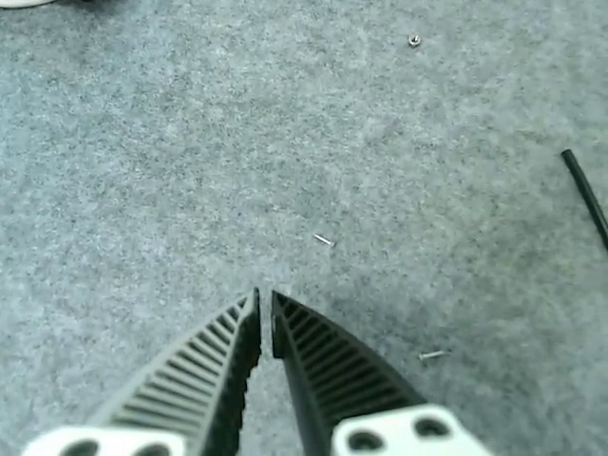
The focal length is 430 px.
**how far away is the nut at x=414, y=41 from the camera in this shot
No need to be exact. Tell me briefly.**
Looks like 21 centimetres.

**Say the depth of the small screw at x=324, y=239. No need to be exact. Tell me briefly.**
Roughly 18 centimetres.

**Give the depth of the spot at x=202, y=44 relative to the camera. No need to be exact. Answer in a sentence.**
It's 20 centimetres away.

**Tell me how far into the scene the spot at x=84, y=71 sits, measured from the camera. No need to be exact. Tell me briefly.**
Roughly 20 centimetres.

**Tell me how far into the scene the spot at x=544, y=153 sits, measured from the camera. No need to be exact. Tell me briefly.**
19 centimetres or so.

